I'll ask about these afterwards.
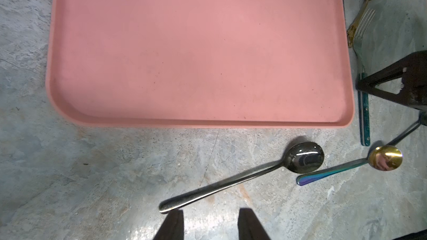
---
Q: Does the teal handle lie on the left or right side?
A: right
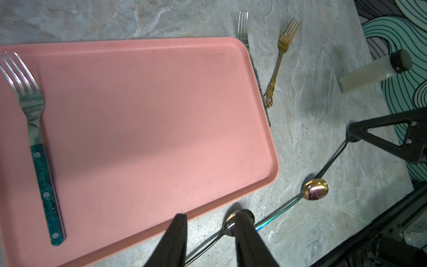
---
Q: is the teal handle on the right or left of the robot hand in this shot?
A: left
